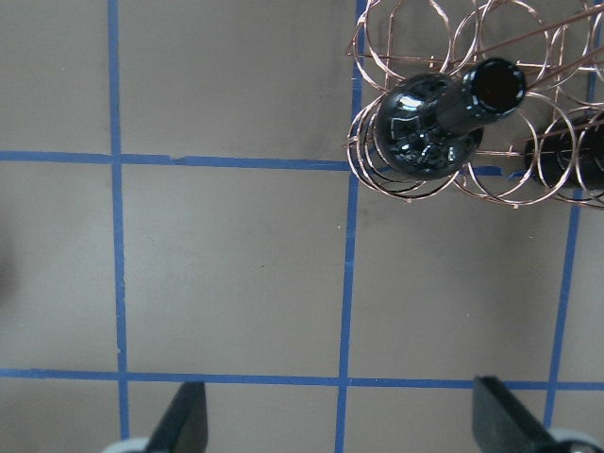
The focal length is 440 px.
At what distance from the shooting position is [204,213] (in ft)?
1.495

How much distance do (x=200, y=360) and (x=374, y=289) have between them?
0.206 m

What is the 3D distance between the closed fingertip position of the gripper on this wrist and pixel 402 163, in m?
0.173

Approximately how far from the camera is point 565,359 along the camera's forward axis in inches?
19.19

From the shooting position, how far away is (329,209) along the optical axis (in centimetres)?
45.7

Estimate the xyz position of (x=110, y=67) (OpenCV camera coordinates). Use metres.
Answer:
(-0.195, -0.155, 0.431)

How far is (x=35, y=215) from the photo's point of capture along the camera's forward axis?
0.453m

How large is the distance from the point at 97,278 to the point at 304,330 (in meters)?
0.228

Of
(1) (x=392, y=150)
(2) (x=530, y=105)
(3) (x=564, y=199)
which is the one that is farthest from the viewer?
(2) (x=530, y=105)

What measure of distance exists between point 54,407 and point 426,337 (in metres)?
0.423

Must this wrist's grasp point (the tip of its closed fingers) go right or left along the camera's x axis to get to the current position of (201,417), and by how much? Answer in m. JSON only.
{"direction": "left", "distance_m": 0.044}

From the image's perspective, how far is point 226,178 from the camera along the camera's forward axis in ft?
1.477

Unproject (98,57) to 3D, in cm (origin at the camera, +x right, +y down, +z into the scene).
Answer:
(-20.7, -16.5, 42.9)

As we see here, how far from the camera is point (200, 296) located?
1.541 ft

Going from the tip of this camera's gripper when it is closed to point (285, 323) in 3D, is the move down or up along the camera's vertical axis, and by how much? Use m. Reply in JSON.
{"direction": "down", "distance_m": 0.049}

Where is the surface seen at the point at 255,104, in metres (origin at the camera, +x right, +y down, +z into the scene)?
(-0.053, -0.120, 0.439)

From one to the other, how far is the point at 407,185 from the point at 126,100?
11.56 inches

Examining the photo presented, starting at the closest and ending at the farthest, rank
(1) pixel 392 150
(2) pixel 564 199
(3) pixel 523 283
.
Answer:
(1) pixel 392 150 < (2) pixel 564 199 < (3) pixel 523 283

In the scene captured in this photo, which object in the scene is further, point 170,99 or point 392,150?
point 170,99

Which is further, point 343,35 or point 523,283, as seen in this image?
point 523,283

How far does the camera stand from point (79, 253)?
1.510ft

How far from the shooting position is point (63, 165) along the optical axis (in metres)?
0.446

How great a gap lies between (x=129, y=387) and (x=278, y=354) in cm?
17.1

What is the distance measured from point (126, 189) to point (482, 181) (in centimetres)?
37.0

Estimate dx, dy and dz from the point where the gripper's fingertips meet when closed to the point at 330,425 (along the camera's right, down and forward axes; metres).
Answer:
(0.015, 0.169, 0.336)

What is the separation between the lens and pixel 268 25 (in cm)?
42.7
